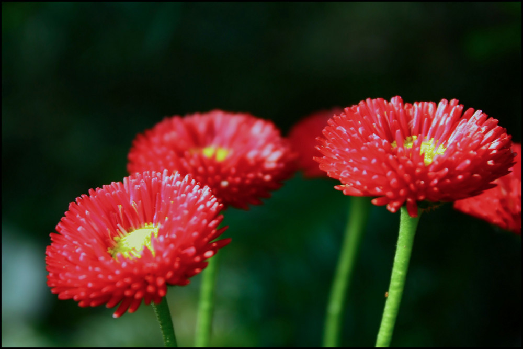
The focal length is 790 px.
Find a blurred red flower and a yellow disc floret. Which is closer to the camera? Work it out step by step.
Blurred red flower: at (218, 154), depth ≈ 21.4 cm
Yellow disc floret: at (423, 148), depth ≈ 16.4 cm
Comparison: 16.4 < 21.4
Closer: yellow disc floret
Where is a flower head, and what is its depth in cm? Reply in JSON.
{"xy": [414, 152], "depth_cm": 15.1}
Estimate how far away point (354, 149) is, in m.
0.154
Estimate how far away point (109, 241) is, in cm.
16.1
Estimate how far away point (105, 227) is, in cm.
16.0
